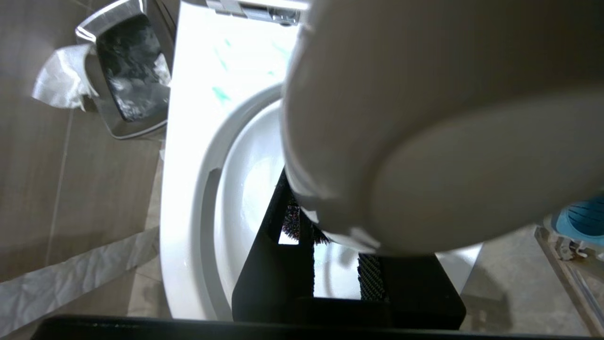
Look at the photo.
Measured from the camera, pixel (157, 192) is 86.2 centimetres away.
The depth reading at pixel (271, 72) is 33.8 centimetres.
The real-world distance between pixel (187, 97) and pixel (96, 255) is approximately 43.6 centimetres.
